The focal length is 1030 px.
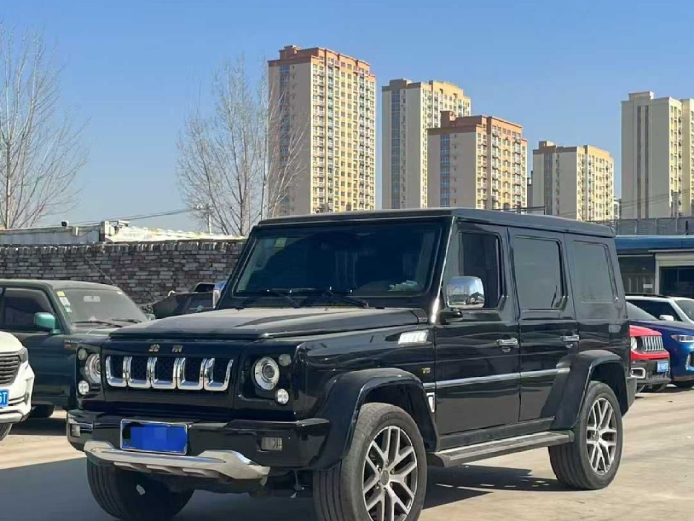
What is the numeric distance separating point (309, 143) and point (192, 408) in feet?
233

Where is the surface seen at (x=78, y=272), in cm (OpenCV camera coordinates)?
(-672, 31, 2580)

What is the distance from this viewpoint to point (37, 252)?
85.8ft

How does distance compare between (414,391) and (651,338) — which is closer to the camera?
(414,391)

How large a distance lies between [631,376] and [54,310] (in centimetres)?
667

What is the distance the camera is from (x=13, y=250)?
86.3 feet

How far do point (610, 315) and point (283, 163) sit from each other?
4026 centimetres

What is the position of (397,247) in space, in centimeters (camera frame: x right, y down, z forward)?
(34, -9, 700)

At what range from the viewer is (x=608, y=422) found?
27.2ft

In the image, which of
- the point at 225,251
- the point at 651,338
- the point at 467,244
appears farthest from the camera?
the point at 225,251

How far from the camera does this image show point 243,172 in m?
48.0

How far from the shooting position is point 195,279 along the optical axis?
2412 cm

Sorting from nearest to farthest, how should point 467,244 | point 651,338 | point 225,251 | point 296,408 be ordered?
point 296,408, point 467,244, point 651,338, point 225,251

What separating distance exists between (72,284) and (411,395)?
23.4ft

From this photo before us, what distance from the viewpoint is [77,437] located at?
628 cm

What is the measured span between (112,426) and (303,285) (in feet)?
5.69

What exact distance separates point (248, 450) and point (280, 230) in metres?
2.31

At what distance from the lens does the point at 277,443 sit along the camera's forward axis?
5508mm

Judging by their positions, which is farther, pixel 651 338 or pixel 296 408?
pixel 651 338

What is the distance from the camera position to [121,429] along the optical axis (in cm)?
598

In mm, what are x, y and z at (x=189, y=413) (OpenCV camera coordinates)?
(-897, 867, 5867)

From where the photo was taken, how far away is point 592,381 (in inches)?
322

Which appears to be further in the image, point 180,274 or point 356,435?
point 180,274
